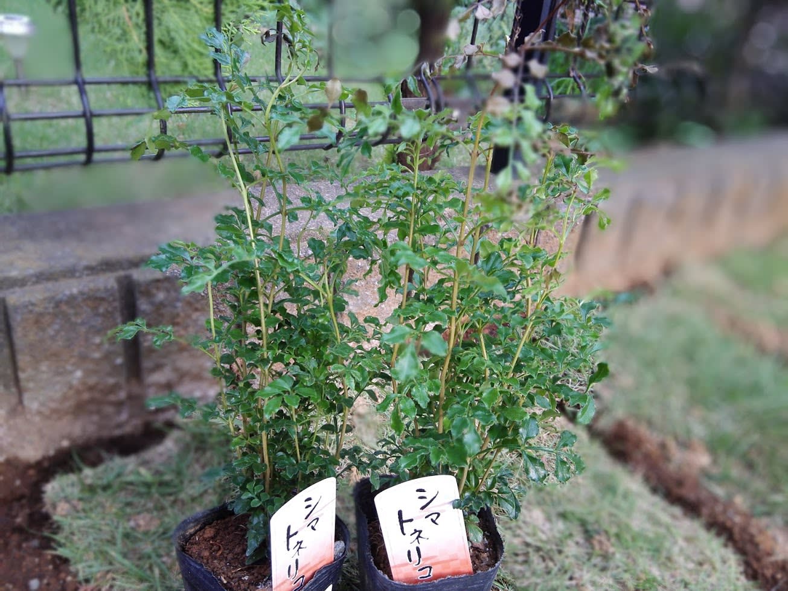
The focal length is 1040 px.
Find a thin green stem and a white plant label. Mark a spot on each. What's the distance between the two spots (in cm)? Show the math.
Thin green stem: at (259, 288), depth ≈ 75.0 cm
White plant label: at (424, 529), depth ≈ 77.8 cm
Offset across the image ≈ 21.8 cm
Depth offset = 77.8 - 75.0 = 2.8 cm
Total distance = √(offset across the image² + depth offset²) = √(21.8² + 2.8²) = 22.0 cm
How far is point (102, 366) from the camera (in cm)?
109.1
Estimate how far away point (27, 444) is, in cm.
106.1
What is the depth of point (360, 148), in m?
0.716
